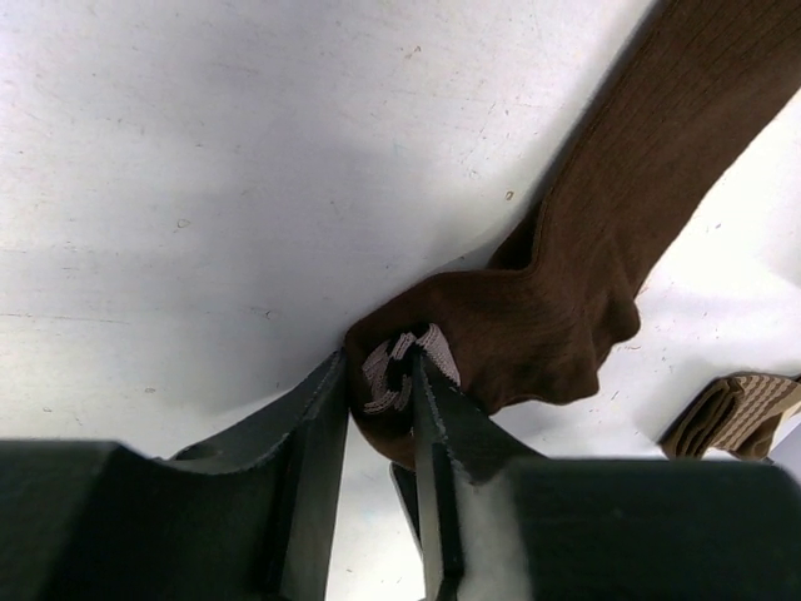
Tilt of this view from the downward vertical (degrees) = 47 degrees
